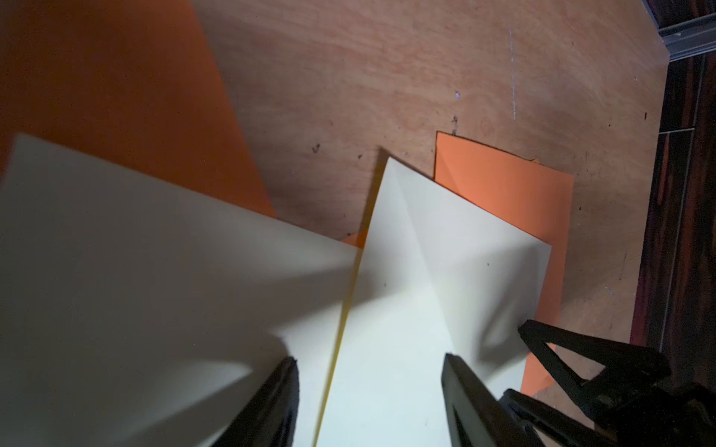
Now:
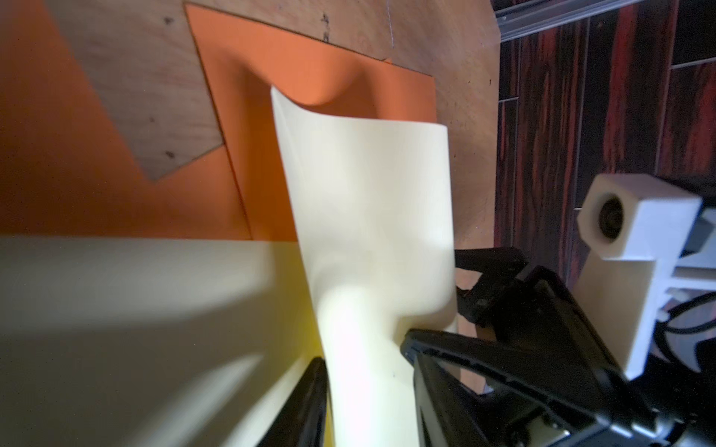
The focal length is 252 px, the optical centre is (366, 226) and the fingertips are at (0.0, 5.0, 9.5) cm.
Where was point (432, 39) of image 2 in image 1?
[561, 97]
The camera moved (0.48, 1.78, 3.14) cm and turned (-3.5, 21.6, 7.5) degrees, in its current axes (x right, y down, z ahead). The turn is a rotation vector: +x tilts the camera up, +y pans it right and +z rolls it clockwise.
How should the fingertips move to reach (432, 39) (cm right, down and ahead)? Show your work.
Same point in image 1: (561, 97)
Lens distortion: small, but non-square pixels can throw off triangulation
Estimated depth ≈ 20.7 cm
Right of the camera ≈ 5.4 cm
Down from the camera ≈ -14.4 cm
From the fingertips = (right, down, depth) − fingertips = (5.4, -14.4, 20.7) − (0.0, 5.0, 9.5) = (5.4, -19.4, 11.2) cm
Between the fingers? no
